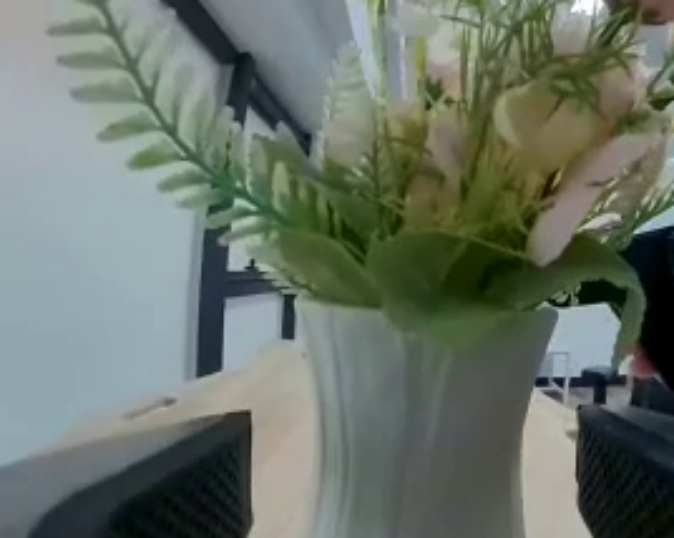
Question: Work out whether pixel (157, 262) or pixel (282, 323) is the more distant one.
Answer: Pixel (282, 323).

Question: What margin of depth does pixel (144, 237) have over pixel (101, 302)? Report lengths in mm.
Answer: 147 mm.

Question: Answer this for the image: pixel (579, 345) closer to the camera than pixel (179, 345)?
Answer: No.

Question: How long would a straight line from pixel (157, 262) to pixel (149, 312) be? Report lengths in mm.
Answer: 155 mm.

Question: Can you tell how far pixel (149, 312) is from the camera? Report lengths in mm.
Answer: 1172 mm.

